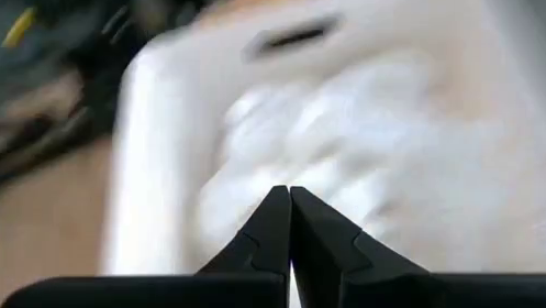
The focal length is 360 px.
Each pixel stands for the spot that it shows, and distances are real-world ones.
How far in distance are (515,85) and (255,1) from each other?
0.546 metres

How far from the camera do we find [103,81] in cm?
62.3

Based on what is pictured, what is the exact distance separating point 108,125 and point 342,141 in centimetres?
44.5

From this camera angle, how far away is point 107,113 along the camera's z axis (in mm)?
599

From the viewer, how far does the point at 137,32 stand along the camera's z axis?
55.5cm

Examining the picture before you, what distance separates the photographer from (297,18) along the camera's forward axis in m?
0.316

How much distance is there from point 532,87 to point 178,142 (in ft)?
0.986

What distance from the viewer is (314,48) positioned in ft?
1.077

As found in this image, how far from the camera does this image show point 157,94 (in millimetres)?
345

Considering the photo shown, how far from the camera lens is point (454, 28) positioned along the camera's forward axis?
0.965 feet

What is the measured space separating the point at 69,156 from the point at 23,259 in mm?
180

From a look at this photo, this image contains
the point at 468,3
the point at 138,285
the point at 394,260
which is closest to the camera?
the point at 138,285

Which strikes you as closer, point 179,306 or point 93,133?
point 179,306

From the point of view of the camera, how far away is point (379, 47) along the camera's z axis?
1.062 feet

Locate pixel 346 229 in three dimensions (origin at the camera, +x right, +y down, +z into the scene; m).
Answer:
(0.015, 0.016, 0.077)

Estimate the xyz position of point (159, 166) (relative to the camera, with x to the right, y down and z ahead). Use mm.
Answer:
(-111, 12, 344)

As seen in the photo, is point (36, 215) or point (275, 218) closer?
point (275, 218)
